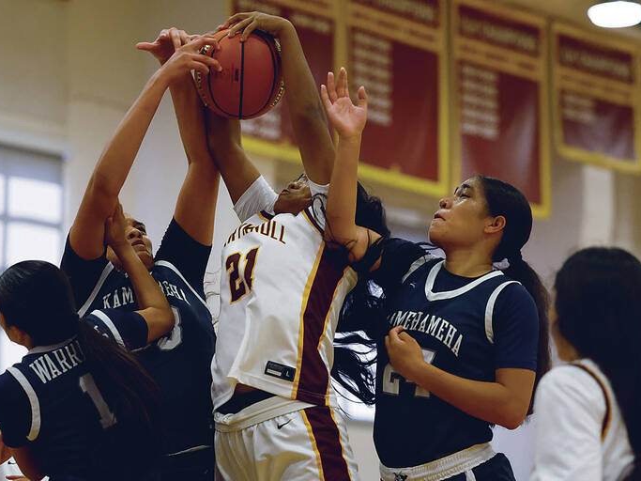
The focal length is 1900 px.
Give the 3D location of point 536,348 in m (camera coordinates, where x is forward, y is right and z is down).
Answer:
(4.77, 0.54, 0.27)

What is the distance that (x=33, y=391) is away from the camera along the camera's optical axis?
14.8 ft

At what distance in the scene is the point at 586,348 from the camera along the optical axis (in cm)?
386

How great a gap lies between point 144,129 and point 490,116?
755cm

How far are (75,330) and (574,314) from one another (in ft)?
4.44

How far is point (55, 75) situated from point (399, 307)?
6.86 m

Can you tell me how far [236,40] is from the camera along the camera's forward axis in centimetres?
541

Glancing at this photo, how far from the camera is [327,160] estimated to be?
17.1 ft

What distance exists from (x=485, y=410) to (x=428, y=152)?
7.34m

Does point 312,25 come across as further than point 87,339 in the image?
Yes

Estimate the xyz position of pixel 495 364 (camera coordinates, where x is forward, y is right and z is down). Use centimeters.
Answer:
(481, 44, 32)

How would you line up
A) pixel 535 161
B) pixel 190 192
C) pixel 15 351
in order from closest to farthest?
pixel 190 192 → pixel 15 351 → pixel 535 161

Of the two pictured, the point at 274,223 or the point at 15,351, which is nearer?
the point at 274,223

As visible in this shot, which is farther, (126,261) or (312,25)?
(312,25)

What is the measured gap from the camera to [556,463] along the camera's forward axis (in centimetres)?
364

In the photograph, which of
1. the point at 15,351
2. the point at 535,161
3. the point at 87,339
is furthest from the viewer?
the point at 535,161

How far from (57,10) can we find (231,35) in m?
6.50

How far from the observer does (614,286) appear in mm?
3884

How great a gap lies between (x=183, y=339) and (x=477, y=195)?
91cm

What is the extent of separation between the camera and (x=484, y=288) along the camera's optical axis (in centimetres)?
492

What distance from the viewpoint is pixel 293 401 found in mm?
4787

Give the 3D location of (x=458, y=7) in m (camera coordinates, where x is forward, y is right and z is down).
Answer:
(12.57, 0.91, -1.54)

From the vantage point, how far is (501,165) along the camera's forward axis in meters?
12.5
